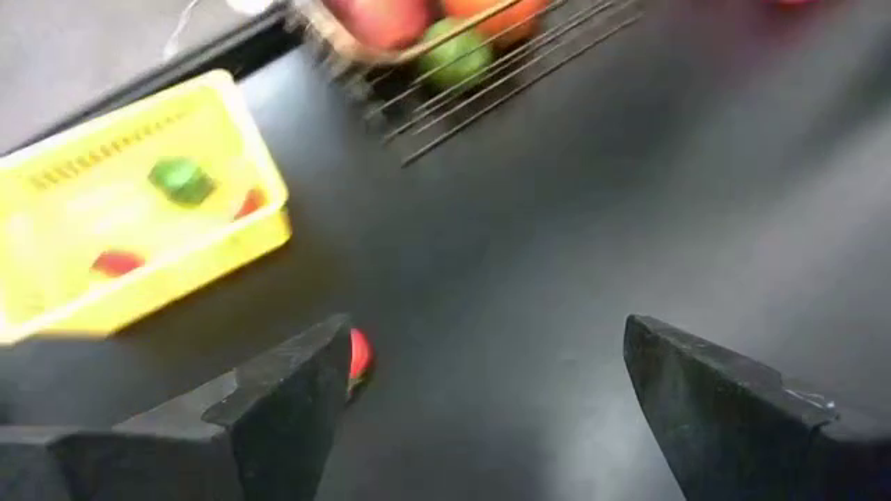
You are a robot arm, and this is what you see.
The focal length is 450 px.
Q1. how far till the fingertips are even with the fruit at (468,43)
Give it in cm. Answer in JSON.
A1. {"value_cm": 25.4}

